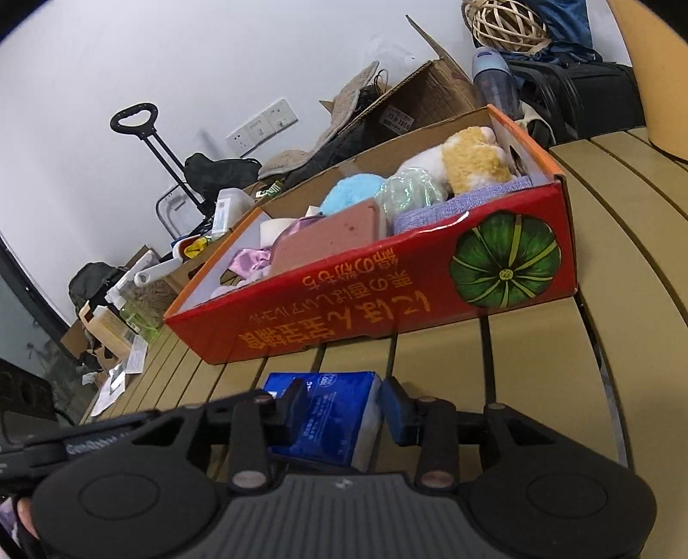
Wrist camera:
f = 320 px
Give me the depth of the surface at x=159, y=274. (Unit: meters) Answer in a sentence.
I'd estimate 0.487 m.

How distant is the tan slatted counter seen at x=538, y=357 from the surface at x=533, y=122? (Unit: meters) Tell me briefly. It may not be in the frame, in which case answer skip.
Close to 0.340 m.

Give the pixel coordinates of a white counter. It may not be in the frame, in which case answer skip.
skip

